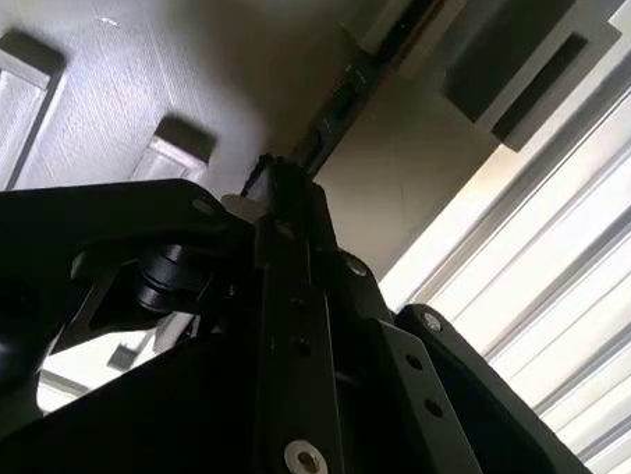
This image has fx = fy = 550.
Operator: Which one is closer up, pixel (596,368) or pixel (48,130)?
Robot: pixel (48,130)
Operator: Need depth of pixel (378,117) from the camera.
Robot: 16.0 centimetres
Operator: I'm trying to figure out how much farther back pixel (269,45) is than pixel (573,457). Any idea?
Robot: 5.2 centimetres
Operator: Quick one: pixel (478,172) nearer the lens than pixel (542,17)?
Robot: no
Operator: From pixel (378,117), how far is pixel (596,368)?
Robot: 14.6 centimetres
